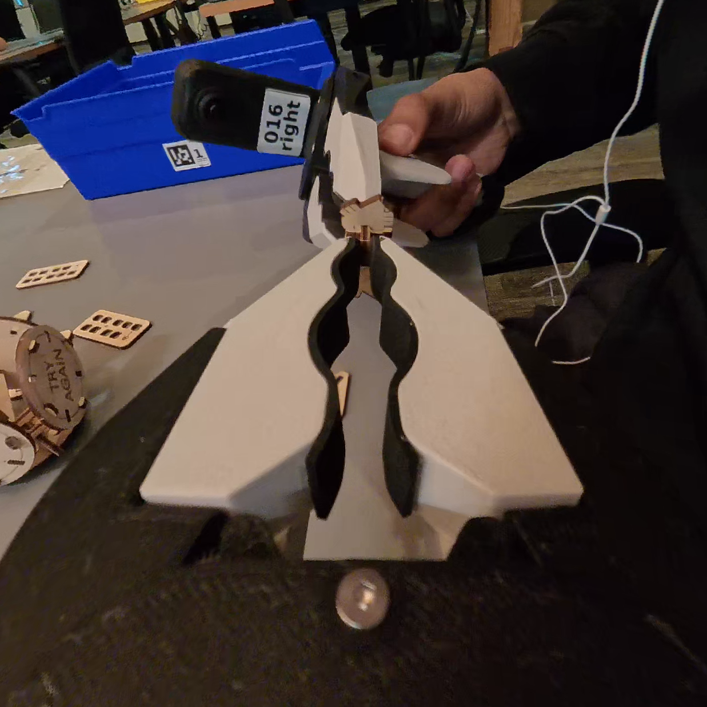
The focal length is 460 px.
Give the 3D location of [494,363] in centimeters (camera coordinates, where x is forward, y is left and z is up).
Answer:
(8.7, -2.7, -0.1)

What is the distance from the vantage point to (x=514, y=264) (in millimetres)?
381

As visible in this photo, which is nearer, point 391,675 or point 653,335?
point 391,675

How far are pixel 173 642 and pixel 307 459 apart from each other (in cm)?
2.7

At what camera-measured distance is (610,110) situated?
0.271 m

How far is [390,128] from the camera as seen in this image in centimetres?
21.1

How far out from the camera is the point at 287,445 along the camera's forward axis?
0.244 feet

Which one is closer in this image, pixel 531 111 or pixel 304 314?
pixel 304 314

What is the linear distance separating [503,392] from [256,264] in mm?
290

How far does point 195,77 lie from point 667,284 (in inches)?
10.70

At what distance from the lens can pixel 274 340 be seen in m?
0.093

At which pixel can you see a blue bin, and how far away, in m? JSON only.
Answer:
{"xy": [123, 130], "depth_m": 0.432}

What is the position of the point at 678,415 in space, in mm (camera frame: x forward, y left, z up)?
(195, -137, -24)

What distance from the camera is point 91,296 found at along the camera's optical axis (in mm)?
358

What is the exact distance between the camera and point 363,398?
0.781ft

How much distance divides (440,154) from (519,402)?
219 mm

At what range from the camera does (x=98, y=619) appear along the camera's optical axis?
54 mm

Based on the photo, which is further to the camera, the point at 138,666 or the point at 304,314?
the point at 304,314

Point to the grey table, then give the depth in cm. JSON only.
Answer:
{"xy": [179, 239], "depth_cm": 39.6}
